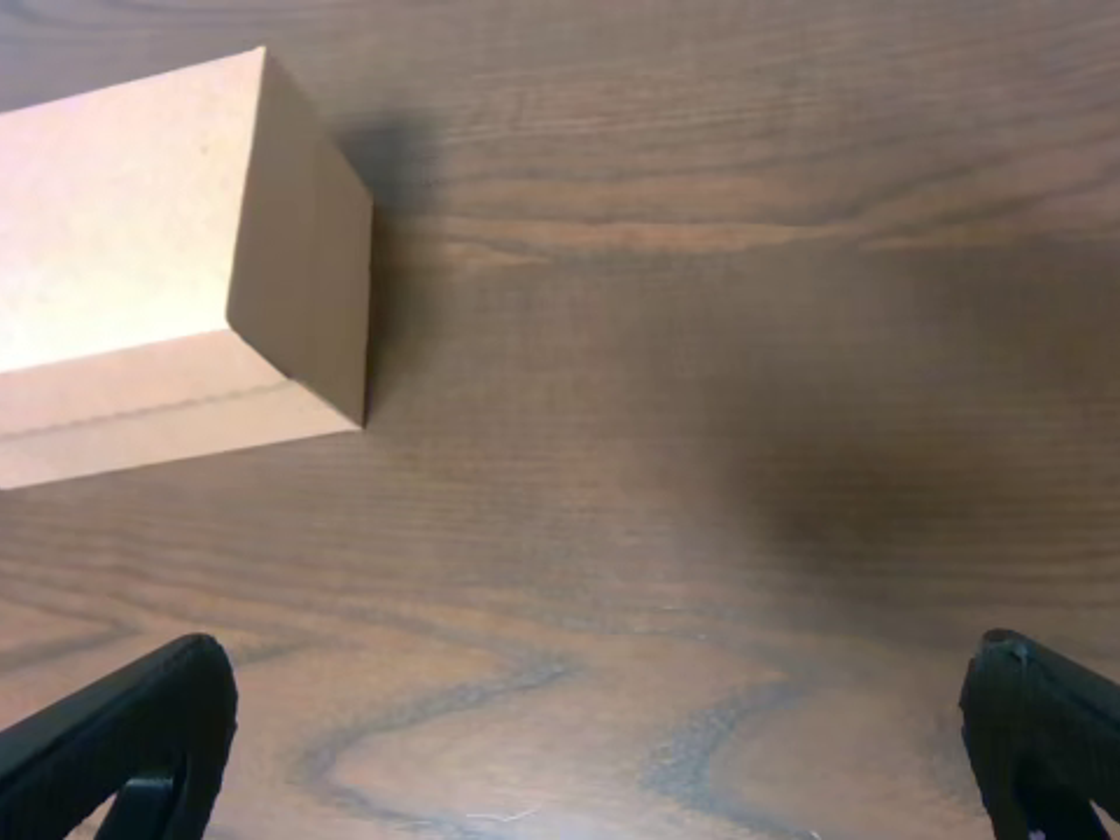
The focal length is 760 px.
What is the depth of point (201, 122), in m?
0.290
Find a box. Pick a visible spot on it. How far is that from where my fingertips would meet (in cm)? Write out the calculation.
Where the fingertips would meet: at (588, 695), depth ≈ 9.5 cm
Box: at (113, 234), depth ≈ 27.6 cm
Ahead = object depth - fingertip depth = 27.6 - 9.5 = 18.1 cm
Right of the fingertips ≈ -17.5 cm
Down from the fingertips ≈ -10.2 cm
Total distance = sqrt(ahead^2 + right^2 + down^2) = sqrt(18.1^2 + (-17.5)^2 + (-10.2)^2) = 27.2 cm
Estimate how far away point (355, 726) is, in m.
0.288
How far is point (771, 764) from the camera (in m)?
0.255
